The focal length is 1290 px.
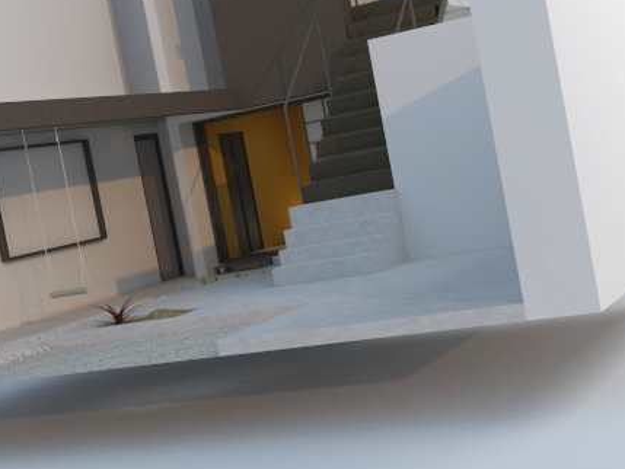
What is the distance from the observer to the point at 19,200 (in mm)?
14968

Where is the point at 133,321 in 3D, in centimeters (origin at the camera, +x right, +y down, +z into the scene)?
(-172, 83, 1233)

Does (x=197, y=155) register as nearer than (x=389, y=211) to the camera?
No

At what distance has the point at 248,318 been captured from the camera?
1106 cm

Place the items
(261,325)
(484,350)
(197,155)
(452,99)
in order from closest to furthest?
(261,325)
(484,350)
(452,99)
(197,155)

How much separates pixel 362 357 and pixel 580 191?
15.0 feet

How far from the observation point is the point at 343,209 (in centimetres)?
1302

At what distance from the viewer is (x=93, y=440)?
10.5 meters

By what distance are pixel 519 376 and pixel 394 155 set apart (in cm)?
365

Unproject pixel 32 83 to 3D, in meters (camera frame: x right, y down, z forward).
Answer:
(-3.39, -1.83, 15.53)

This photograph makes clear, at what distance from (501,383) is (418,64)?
407 centimetres

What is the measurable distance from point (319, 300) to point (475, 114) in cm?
286

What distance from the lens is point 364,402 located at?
32.7 ft

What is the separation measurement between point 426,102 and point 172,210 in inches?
243

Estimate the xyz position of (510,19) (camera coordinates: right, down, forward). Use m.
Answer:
(1.24, -1.35, 8.08)

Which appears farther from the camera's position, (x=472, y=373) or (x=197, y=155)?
(x=197, y=155)

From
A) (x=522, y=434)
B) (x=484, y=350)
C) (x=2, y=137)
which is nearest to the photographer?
(x=522, y=434)

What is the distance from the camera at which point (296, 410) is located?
33.4 ft

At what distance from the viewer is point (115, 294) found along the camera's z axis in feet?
53.9

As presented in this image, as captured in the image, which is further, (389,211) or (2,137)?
(2,137)

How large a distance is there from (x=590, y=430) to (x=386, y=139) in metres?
5.63

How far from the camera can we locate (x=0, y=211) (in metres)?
14.5

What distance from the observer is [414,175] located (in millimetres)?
12805
